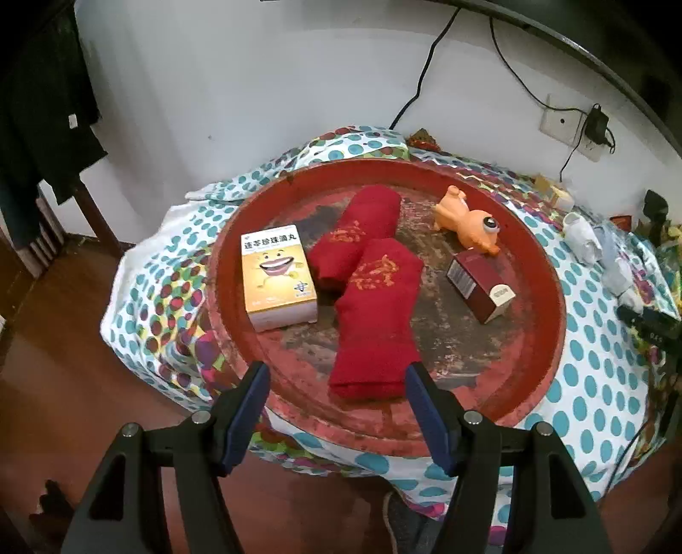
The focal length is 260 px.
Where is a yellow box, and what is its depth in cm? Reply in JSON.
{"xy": [280, 297], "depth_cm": 17.9}
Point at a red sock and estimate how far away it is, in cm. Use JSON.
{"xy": [377, 349], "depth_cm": 13.9}
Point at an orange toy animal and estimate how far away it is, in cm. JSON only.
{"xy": [477, 229], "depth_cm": 21.9}
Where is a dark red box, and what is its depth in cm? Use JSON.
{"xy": [481, 287], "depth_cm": 18.8}
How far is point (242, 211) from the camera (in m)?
0.233
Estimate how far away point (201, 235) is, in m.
0.461
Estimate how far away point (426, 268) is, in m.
0.237
